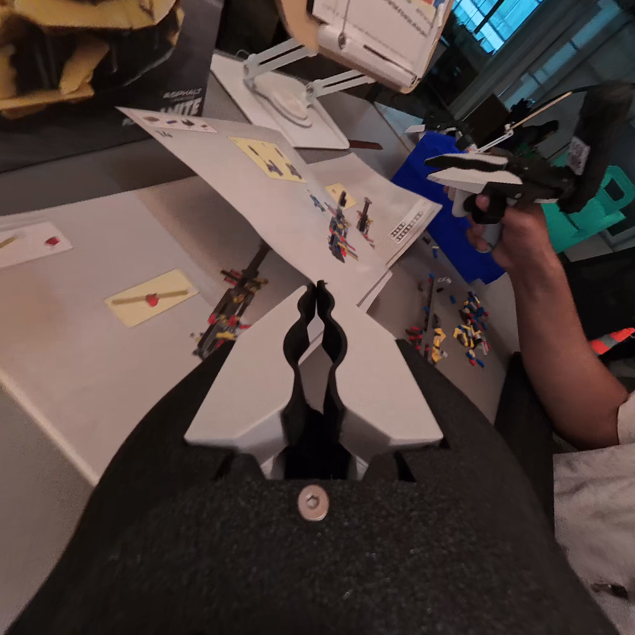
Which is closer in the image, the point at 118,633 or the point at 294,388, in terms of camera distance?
the point at 118,633

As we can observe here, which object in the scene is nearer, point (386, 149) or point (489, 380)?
point (489, 380)

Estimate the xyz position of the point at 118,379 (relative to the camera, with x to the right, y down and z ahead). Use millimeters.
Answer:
(-120, 37, 160)

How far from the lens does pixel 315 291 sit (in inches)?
5.32

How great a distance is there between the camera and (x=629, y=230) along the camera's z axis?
492.7 centimetres

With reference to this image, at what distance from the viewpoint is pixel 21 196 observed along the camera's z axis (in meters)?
0.175

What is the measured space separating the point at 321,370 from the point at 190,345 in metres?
0.115

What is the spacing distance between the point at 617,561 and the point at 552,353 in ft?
0.809

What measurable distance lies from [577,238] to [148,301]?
1556 mm

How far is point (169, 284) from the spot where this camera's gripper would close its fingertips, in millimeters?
122

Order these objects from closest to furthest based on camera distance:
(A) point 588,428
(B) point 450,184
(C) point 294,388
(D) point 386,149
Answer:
1. (C) point 294,388
2. (B) point 450,184
3. (A) point 588,428
4. (D) point 386,149

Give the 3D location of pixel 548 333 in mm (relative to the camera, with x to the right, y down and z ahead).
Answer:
(351, 24, 404)

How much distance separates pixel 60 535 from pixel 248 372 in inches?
5.36

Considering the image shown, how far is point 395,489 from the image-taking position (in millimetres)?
52

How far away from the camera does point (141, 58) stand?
0.642 ft

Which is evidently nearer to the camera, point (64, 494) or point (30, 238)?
point (64, 494)

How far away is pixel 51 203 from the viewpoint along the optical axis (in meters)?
0.182

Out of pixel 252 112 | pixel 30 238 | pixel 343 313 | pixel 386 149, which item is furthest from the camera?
pixel 386 149

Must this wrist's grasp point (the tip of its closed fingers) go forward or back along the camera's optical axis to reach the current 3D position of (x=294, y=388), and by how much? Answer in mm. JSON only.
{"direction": "back", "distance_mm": 75}

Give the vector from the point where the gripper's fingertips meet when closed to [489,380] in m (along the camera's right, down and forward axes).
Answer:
(0.267, 0.112, 0.261)

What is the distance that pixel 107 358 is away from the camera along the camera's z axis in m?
0.162

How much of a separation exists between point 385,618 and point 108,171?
30.1 cm

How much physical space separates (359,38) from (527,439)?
53.7cm

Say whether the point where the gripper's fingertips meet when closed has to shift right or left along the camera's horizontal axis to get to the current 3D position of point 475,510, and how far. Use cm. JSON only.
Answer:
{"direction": "right", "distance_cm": 3.0}

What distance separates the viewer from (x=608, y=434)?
39.3cm

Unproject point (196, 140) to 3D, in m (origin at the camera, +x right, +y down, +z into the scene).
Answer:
(-0.087, -0.128, 0.192)

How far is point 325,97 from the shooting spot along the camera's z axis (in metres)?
0.553
